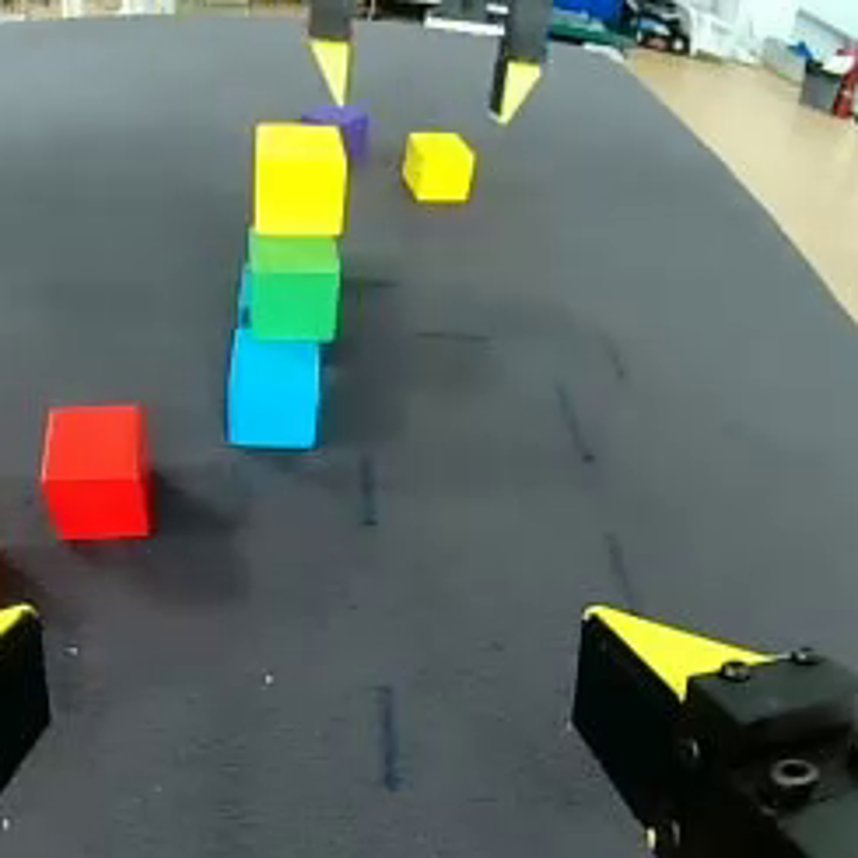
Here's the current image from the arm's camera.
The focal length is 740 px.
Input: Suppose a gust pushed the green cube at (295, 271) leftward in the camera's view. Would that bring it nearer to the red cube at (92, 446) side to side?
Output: yes
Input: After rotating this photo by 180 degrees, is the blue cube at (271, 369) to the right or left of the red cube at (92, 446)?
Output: left
